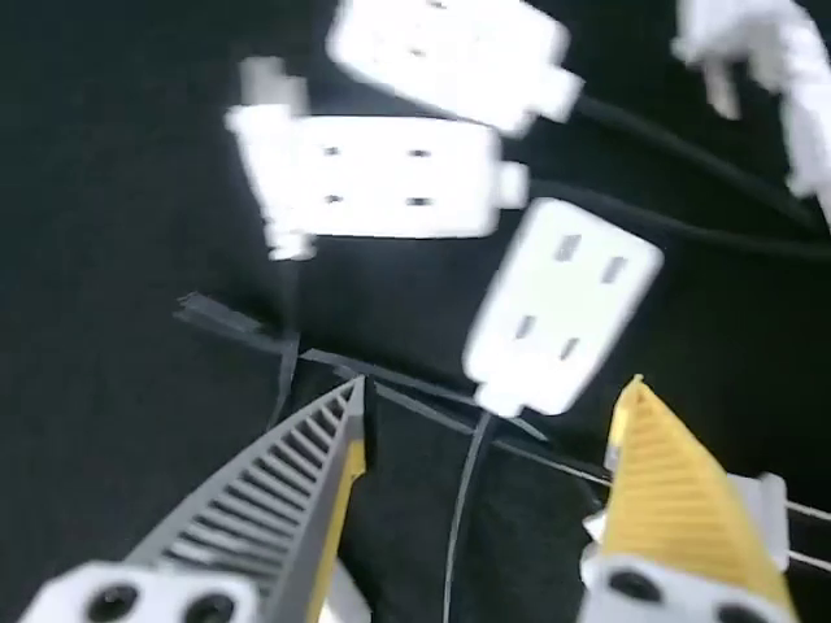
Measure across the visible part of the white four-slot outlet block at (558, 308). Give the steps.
Physical size: about 5.7 cm
Endpoints: (504, 417), (603, 220)
Size in pixels = sqrt((603 - 504)^2 + (417 - 220)^2) = 220 px
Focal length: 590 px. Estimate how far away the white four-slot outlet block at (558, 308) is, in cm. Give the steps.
Distance from the camera = focal length * physical size / size in pixels = 590 * 5.7 / 220 = 15.3 cm
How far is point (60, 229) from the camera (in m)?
0.187
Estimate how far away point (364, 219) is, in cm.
15.1
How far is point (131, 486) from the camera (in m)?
0.189
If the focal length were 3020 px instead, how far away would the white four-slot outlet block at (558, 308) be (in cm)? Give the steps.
Distance from the camera = focal length * physical size / size in pixels = 3020 * 5.7 / 220 = 78.2 cm
